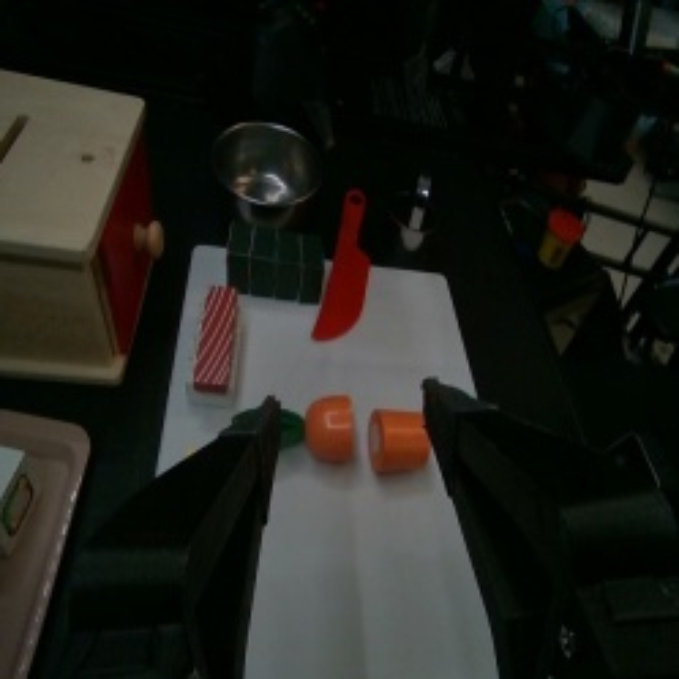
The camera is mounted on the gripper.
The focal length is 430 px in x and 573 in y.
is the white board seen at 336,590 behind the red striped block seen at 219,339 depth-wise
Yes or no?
no
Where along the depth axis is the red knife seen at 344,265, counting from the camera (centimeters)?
~45.3 centimeters
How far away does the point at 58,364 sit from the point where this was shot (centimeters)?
~32.8 centimeters
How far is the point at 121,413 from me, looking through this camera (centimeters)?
~32.6 centimeters
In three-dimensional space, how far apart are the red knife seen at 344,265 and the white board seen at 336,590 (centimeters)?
~24.9 centimeters
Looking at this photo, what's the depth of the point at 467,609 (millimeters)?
~298 millimeters
